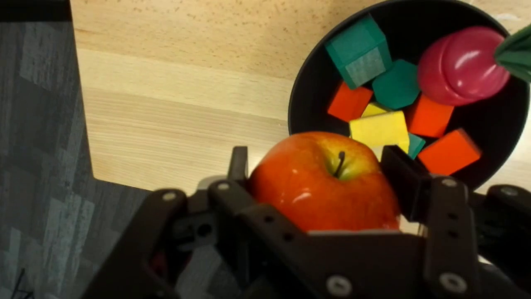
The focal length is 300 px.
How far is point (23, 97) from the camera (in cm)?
145.7
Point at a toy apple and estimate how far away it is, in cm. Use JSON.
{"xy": [323, 186], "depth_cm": 13.2}
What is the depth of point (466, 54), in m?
0.20
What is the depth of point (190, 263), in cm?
168.0
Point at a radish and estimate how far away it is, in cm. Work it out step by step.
Position in the image: (460, 67)
Edges: (474, 26), (474, 102)
Size in pixels = 102 - 26 = 76 px
Physical size ≈ 5.0 cm
Depth = focal length × physical size / size in pixels = 300 × 5.0 / 76 = 19.7 cm
